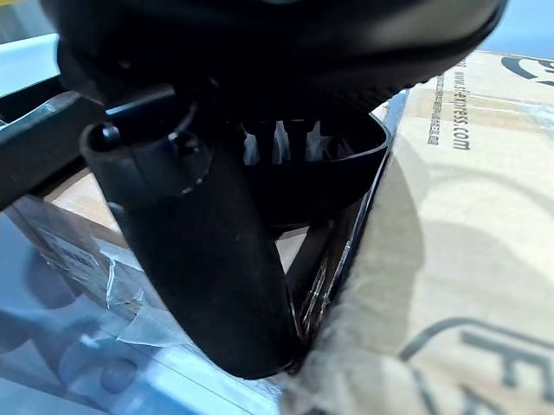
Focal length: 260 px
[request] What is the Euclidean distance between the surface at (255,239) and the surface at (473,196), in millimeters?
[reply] 82 mm
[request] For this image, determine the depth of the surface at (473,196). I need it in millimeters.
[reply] 95 mm
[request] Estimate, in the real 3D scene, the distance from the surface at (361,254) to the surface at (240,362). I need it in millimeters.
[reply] 49 mm
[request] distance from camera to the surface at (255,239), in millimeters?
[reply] 70 mm
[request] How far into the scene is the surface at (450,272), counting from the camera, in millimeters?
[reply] 74 mm
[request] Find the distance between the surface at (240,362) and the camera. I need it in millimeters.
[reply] 77 mm
